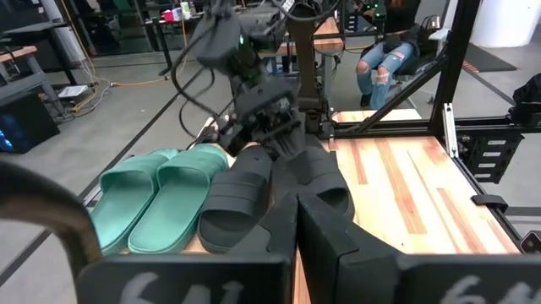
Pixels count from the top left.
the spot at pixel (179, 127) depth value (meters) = 2.81
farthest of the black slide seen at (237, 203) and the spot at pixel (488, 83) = spot at pixel (488, 83)
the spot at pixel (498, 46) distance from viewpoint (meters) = 4.30
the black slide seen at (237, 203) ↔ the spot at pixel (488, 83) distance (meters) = 3.99
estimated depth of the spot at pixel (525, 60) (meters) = 3.73
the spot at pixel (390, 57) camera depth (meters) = 2.33
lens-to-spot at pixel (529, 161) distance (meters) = 2.04
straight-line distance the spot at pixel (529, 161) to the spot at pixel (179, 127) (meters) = 3.01
